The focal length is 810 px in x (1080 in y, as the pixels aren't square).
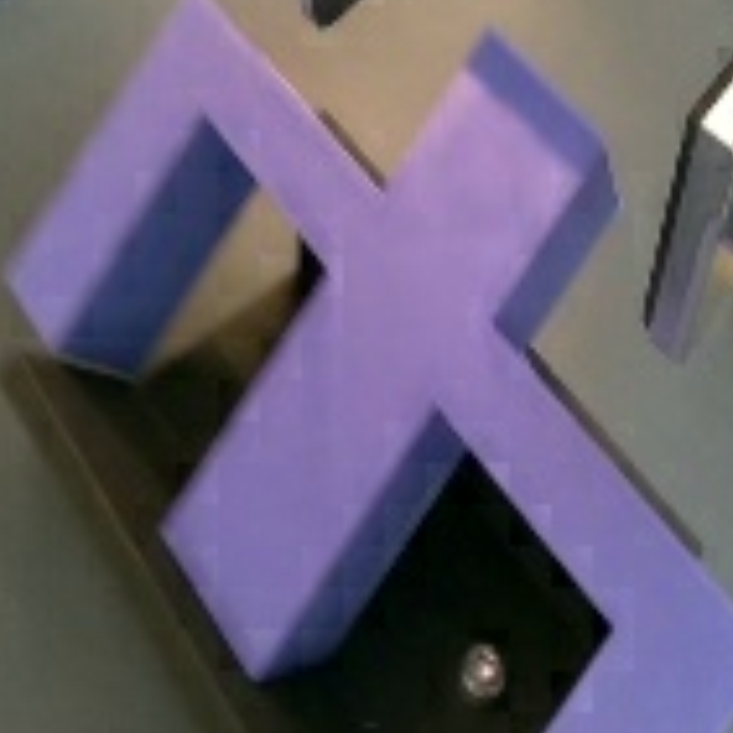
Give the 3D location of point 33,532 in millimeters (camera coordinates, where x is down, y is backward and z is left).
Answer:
(28, -197, 76)

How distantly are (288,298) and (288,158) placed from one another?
0.067 meters

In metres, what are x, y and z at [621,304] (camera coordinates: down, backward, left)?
(-0.015, -0.254, -0.082)

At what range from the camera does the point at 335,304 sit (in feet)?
0.520

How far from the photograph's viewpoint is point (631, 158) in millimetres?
287

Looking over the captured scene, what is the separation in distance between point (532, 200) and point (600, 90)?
17.9 cm

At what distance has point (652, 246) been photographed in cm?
26.8

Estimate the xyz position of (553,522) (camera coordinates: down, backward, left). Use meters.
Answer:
(0.020, -0.137, -0.032)

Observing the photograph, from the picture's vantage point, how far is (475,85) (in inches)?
6.02

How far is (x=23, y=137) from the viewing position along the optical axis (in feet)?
0.832

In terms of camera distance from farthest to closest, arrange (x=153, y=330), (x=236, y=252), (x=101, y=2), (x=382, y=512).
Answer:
(x=101, y=2)
(x=236, y=252)
(x=153, y=330)
(x=382, y=512)

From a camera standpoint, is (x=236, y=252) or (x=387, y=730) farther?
(x=236, y=252)

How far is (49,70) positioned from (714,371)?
8.84 inches

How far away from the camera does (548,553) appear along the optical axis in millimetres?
197

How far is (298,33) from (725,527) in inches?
7.56

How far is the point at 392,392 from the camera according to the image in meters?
0.152

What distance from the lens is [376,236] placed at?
0.157 m

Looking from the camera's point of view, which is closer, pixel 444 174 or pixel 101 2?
pixel 444 174

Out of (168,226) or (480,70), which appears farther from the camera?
(168,226)

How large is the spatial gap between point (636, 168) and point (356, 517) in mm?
183

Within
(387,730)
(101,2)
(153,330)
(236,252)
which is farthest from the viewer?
(101,2)

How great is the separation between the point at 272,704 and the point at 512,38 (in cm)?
22.5

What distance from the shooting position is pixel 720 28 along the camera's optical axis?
0.338 meters
